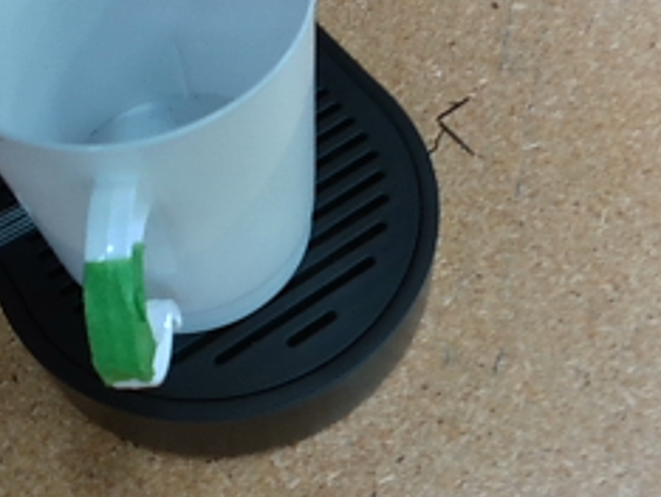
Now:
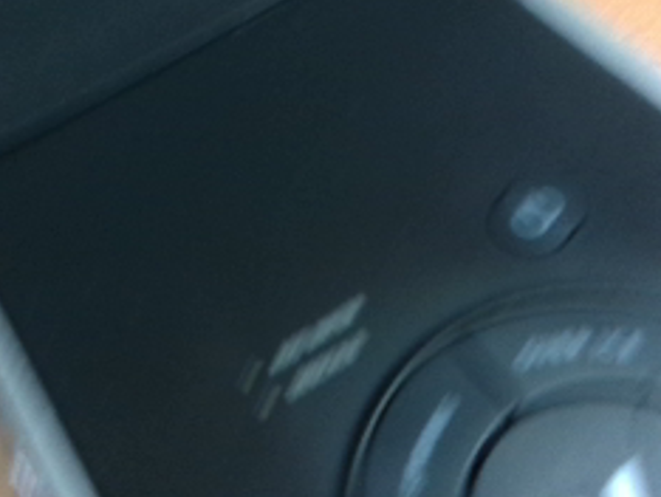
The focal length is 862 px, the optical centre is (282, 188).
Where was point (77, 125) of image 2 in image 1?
out of view
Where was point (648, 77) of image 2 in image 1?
out of view
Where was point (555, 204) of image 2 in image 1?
out of view
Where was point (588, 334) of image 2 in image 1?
out of view
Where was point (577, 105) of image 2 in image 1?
out of view
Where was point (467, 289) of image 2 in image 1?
out of view
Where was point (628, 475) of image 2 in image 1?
out of view
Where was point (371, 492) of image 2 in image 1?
out of view
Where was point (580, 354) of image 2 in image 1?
out of view
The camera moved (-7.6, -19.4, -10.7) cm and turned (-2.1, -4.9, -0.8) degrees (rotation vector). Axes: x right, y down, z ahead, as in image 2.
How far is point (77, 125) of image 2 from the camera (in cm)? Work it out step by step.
Same point in image 1: out of view, so can't triangulate
Estimated depth ≈ 15.4 cm
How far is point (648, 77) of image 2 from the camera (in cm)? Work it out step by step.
Same point in image 1: out of view, so can't triangulate
Estimated depth ≈ 14.3 cm
